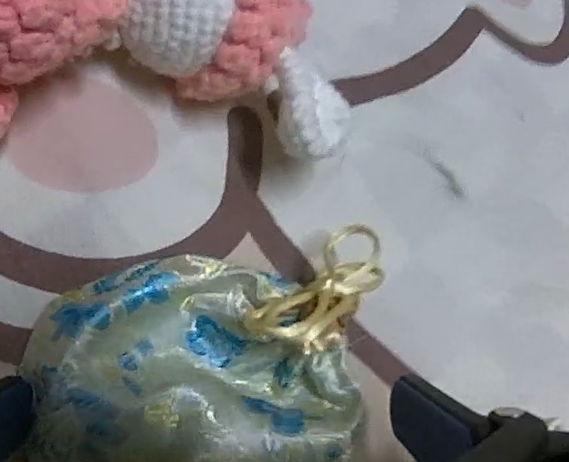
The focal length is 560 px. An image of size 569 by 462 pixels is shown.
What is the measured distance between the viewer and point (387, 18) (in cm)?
21.5

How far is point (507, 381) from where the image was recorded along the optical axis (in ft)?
0.660

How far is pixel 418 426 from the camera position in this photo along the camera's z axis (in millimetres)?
119

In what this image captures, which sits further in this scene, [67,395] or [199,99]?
[199,99]

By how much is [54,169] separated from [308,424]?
0.101 meters

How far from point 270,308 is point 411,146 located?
4.49 inches

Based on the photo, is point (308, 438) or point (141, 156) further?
point (141, 156)

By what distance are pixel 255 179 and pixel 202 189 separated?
1.8cm

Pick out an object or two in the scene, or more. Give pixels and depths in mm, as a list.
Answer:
- brocade drawstring pouch (198, 403): 107 mm
- pink-and-white crocheted doll (98, 21): 138 mm

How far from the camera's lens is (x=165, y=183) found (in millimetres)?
166

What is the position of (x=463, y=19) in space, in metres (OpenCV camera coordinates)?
(0.082, -0.095, 0.231)

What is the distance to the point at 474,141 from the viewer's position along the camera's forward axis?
0.715 ft

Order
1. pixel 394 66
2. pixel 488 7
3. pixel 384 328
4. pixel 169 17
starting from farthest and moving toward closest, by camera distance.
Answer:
pixel 488 7, pixel 394 66, pixel 384 328, pixel 169 17

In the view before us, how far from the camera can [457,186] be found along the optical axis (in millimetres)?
210

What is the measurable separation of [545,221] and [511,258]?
0.029m

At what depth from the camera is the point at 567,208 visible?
23.3cm

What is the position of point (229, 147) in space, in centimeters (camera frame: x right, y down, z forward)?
(-1.7, -2.7, 17.8)

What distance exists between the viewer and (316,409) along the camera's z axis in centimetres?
11.3
